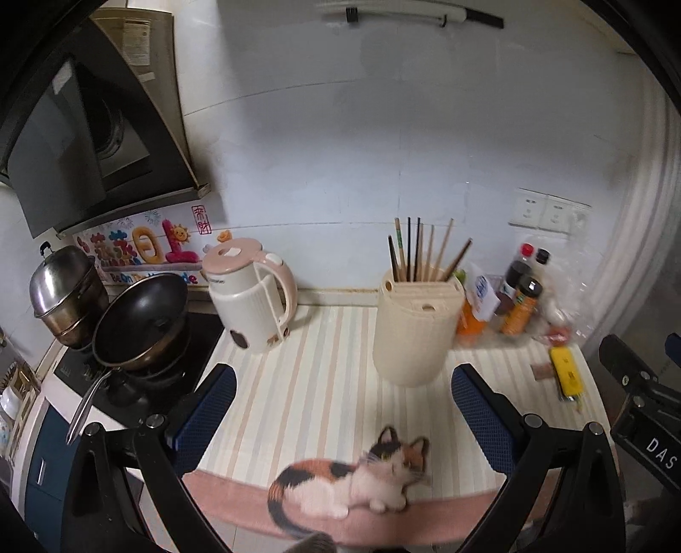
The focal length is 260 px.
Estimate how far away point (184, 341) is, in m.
0.515
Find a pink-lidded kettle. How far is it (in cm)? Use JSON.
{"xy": [239, 271], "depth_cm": 45.1}
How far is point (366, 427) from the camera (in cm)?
43.2
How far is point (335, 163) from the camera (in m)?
0.466
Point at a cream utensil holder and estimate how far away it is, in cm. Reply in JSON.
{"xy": [417, 317], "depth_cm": 37.8}
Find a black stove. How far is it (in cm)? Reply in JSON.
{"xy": [175, 381], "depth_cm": 49.1}
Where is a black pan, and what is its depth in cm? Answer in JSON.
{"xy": [138, 333], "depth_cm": 53.4}
